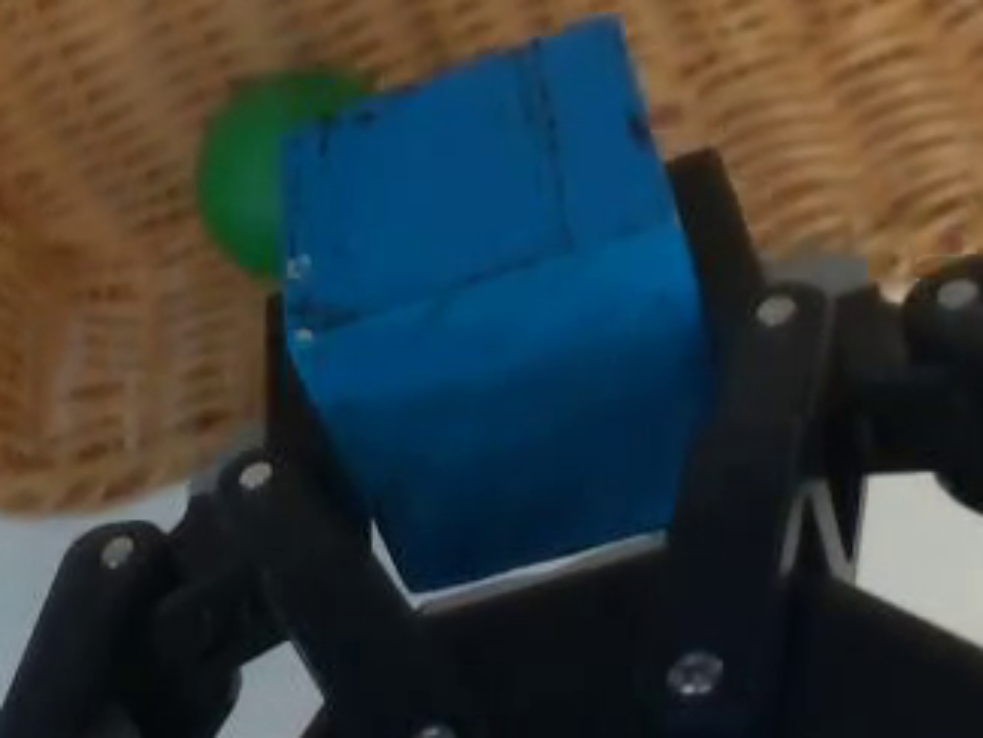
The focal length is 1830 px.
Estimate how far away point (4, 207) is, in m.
0.409
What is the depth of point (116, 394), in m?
0.401
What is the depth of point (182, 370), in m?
0.396
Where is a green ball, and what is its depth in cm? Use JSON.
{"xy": [237, 179], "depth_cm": 37.1}
